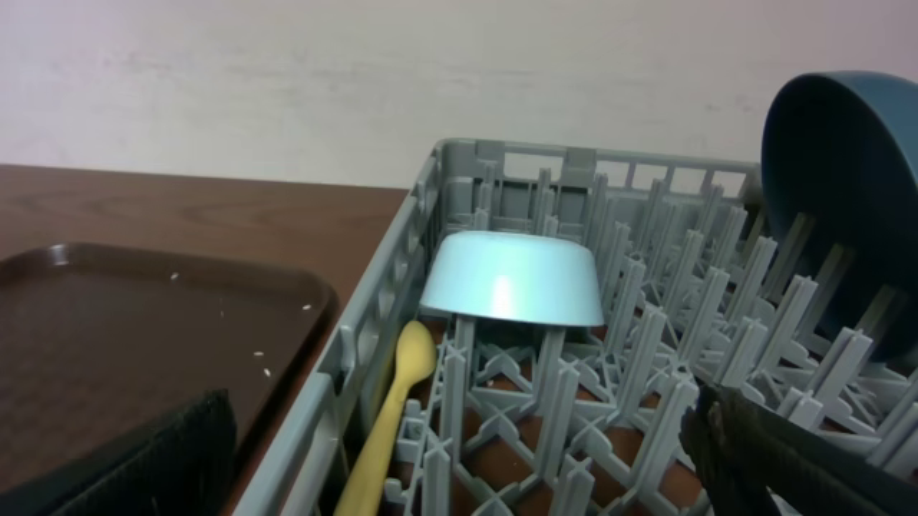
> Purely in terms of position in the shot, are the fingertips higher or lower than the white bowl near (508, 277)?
lower
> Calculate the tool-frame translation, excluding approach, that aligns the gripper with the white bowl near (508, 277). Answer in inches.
right by 1.1, then down by 1.8
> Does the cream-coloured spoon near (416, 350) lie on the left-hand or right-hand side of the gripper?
left
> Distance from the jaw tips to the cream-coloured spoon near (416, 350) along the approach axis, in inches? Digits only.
7.0
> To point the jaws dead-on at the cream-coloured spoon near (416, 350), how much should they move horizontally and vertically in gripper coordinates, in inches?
left by 1.0, then down by 4.3
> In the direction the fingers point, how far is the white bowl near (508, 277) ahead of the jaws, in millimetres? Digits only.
155
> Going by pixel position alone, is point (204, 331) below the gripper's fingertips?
no
